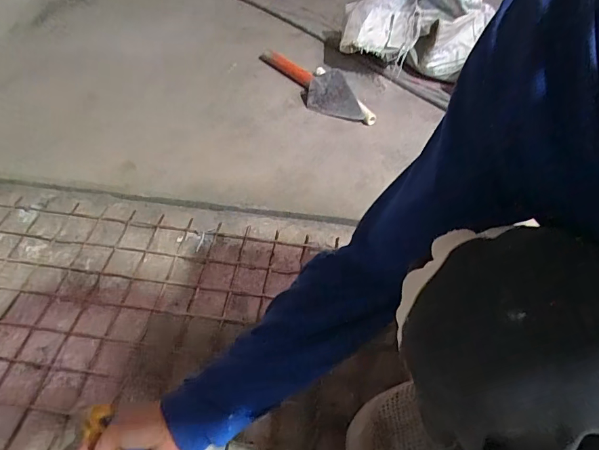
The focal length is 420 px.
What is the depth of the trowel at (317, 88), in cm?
103.1
